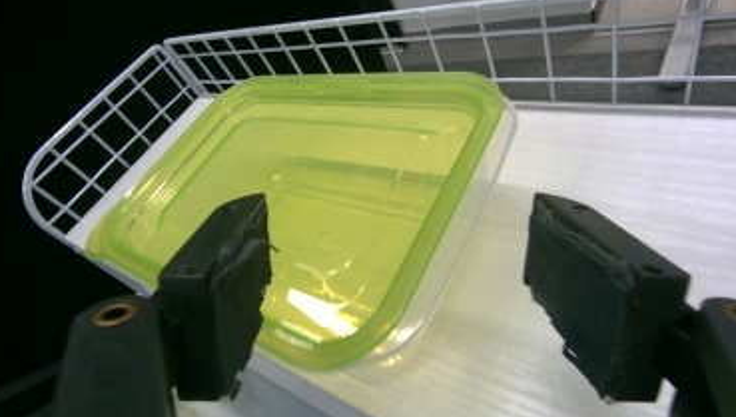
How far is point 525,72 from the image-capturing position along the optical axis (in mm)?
1551

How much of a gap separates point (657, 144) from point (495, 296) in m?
0.085

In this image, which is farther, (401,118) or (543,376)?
(401,118)

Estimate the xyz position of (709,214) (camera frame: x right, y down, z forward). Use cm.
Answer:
(10.9, 0.2, 13.9)

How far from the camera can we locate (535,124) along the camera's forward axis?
19.2cm

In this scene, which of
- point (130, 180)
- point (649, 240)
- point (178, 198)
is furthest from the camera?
point (130, 180)

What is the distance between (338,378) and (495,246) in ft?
0.243

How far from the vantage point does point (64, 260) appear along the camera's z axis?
3.606ft

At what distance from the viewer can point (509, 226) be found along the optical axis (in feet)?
0.541

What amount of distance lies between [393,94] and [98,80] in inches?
45.54

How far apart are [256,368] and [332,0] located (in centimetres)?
122.3

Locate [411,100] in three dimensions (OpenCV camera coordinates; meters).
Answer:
(0.017, -0.041, 0.165)

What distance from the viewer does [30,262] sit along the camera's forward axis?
1041 millimetres

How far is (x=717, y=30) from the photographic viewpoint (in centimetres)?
130.6

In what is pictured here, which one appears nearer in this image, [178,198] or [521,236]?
[521,236]

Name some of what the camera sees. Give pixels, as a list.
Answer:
- white wire rack (90,148)
- glossy translucent green rectangular container (310,208)

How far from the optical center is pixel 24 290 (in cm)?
104.4

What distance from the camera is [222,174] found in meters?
0.196
